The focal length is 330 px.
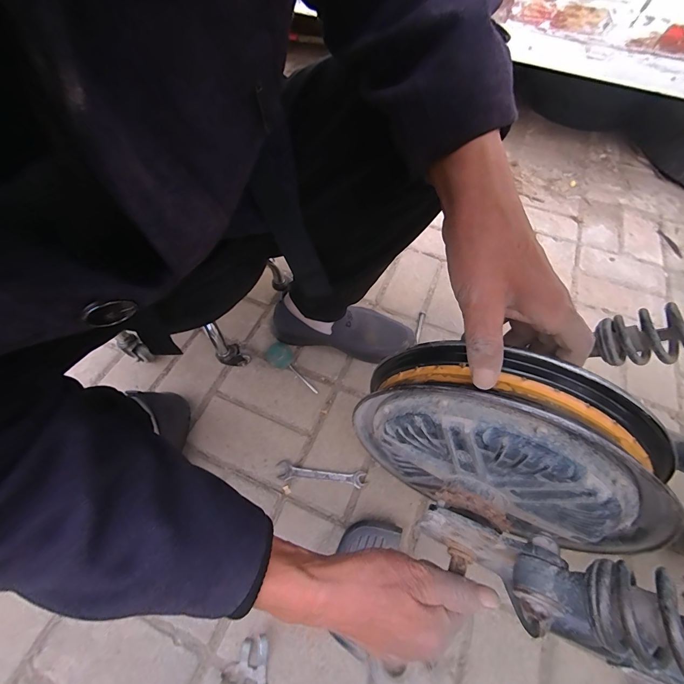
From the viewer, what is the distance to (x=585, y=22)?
0.721 metres

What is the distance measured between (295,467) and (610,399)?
427 millimetres

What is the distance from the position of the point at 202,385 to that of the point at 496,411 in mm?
521

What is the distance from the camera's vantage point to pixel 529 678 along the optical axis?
41.8 centimetres

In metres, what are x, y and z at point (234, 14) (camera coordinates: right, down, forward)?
(-0.044, -0.133, 0.134)

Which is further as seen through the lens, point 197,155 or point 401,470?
point 401,470

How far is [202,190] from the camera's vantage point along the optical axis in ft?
0.531

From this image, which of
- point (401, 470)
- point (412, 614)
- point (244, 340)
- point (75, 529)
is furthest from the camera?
point (244, 340)

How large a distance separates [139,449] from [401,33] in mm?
319

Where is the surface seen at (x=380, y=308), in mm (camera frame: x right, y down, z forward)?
(83, -71, 708)

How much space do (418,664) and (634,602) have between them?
14.37 inches

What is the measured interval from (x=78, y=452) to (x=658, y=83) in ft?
3.927

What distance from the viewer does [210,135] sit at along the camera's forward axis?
15.1 centimetres

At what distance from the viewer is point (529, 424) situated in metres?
0.232

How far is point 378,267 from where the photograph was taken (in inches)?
18.74

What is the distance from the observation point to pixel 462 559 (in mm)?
269

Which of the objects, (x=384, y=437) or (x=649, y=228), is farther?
(x=649, y=228)

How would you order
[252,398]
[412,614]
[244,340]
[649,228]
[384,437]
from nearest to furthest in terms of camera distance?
[412,614]
[384,437]
[252,398]
[244,340]
[649,228]

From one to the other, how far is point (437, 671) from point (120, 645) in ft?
1.318

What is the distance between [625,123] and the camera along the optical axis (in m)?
1.063

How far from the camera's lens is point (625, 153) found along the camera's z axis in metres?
1.069

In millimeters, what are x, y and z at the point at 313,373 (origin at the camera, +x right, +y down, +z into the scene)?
(-54, 59, 620)

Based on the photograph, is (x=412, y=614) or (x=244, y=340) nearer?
(x=412, y=614)
